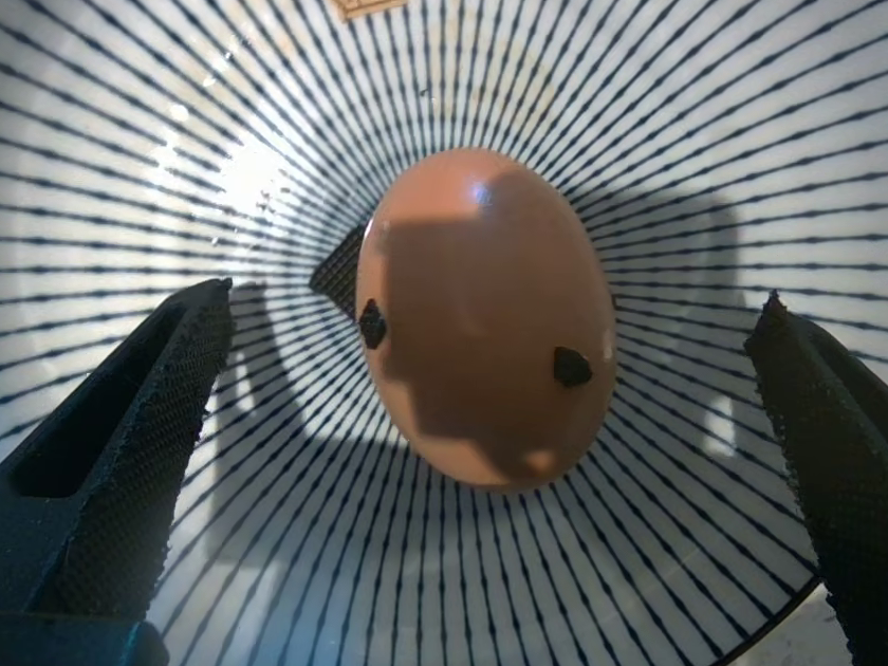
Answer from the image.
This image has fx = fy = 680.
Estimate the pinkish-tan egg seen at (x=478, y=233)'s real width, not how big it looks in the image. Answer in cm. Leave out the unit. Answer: 4.0
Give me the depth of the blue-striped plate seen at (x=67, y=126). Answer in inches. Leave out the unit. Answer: 4.8
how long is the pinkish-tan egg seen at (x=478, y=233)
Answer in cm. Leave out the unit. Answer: 5.7
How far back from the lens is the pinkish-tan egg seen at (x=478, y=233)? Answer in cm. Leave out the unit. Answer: 10.2
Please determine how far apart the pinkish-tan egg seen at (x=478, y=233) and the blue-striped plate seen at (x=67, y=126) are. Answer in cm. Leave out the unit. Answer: 7.9
